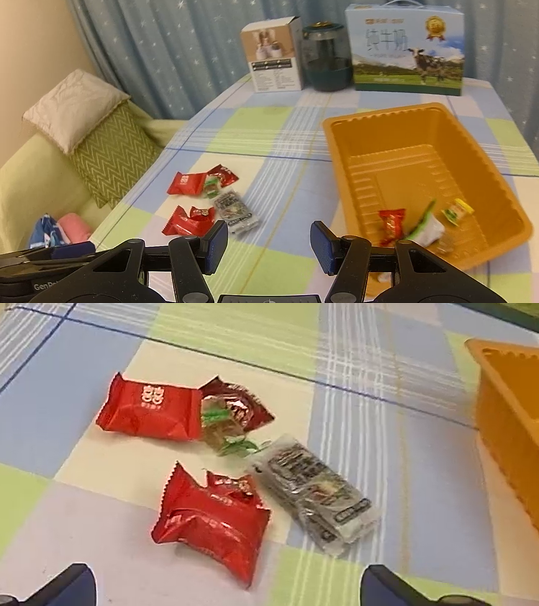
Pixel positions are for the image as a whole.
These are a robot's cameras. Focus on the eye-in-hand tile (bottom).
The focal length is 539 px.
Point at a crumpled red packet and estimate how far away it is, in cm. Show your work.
Location: (212, 522)
Edge pixels: (161, 495), (261, 543)
Size in the image = √((261 - 161)² + (543 - 495)²) = 111 px
Actual size ≈ 6.0 cm
Distance from the camera = focal length × actual size / size in the image = 539 × 6.0 / 111 = 29.1 cm
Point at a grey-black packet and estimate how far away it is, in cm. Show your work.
Location: (319, 494)
Edge pixels: (268, 445), (359, 540)
Size in the image = √((359 - 268)² + (540 - 445)²) = 132 px
Actual size ≈ 8.3 cm
Distance from the camera = focal length × actual size / size in the image = 539 × 8.3 / 132 = 33.9 cm
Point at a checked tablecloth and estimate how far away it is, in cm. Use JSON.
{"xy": [229, 304], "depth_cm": 51.0}
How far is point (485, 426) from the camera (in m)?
0.410
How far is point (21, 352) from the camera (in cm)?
40.4
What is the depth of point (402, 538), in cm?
33.1
